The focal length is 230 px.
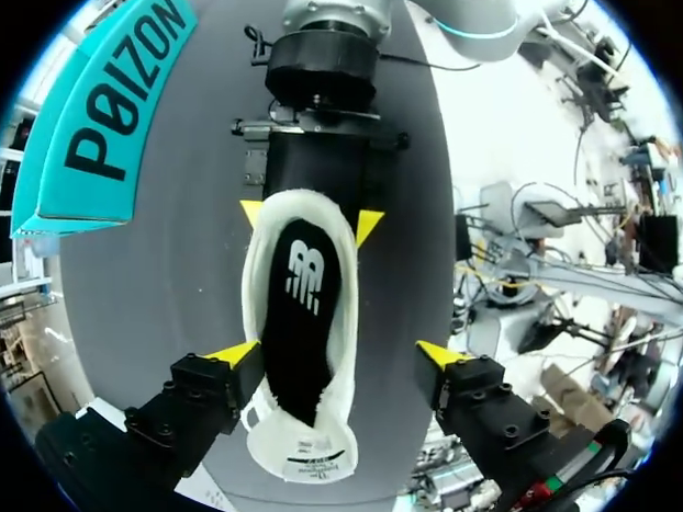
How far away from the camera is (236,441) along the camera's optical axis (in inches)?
9.22

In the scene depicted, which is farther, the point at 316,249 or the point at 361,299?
the point at 361,299

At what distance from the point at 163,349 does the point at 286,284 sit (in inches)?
8.46

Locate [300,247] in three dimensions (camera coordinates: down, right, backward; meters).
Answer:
(-0.007, -0.034, -0.187)

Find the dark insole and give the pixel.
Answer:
(298, 319)

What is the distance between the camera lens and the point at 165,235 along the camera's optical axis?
21.5 cm

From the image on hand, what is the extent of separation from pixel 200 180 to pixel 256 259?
0.151 metres

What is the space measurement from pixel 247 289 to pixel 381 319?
0.146 meters

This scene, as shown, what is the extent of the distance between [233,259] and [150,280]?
0.127 metres

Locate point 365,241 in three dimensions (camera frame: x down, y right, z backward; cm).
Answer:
(-1.4, 2.4, -23.1)

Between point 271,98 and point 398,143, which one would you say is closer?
point 398,143

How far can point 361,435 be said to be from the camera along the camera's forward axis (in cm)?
24.5

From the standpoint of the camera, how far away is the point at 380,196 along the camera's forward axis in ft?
0.606

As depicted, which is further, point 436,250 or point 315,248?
point 436,250

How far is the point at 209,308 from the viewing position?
0.223m

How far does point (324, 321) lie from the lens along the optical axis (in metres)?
0.193

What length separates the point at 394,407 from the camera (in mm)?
246

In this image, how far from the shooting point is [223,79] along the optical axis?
0.208m
